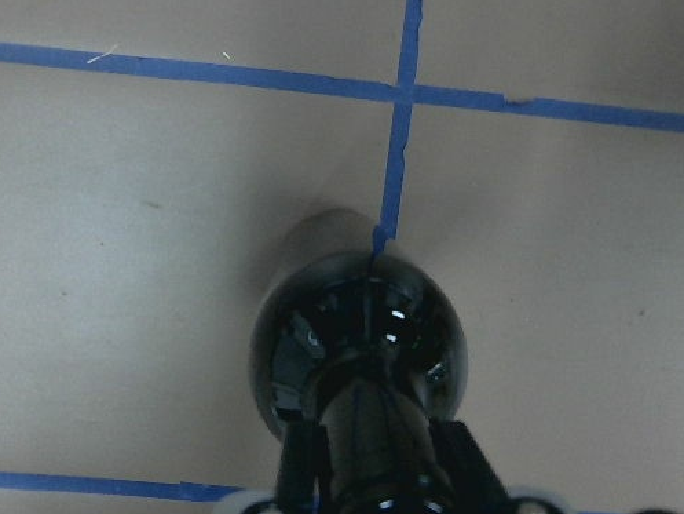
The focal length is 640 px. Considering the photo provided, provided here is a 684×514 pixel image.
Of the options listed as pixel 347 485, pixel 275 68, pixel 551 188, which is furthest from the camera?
pixel 551 188

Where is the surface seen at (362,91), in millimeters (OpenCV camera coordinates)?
(11, -89, 340)

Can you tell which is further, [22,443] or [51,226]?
[22,443]

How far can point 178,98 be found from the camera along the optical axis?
33.5cm

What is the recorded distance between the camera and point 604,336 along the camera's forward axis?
375mm

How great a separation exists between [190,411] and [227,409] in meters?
0.021

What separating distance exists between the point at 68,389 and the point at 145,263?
8.6 cm

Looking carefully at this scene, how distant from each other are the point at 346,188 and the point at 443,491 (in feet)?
0.782

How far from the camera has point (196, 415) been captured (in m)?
0.369

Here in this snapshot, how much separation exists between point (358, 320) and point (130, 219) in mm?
198

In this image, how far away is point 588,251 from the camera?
0.365 metres

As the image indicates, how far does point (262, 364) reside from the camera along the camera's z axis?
0.672ft

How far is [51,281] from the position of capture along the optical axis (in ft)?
1.147

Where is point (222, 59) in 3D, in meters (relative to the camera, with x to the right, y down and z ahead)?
(-0.064, -0.105, 0.333)

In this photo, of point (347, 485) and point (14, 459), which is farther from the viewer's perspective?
point (14, 459)

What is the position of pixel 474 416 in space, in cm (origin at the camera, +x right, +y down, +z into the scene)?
(7.7, 9.4, 38.0)

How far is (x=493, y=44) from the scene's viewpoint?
340 mm

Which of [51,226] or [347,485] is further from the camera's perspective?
[51,226]

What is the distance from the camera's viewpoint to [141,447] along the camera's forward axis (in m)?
0.371

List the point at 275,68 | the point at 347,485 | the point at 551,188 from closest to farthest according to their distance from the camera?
the point at 347,485 → the point at 275,68 → the point at 551,188

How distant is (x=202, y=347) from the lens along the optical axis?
0.362 meters

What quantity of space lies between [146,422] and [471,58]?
273 millimetres

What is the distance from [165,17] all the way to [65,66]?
59mm
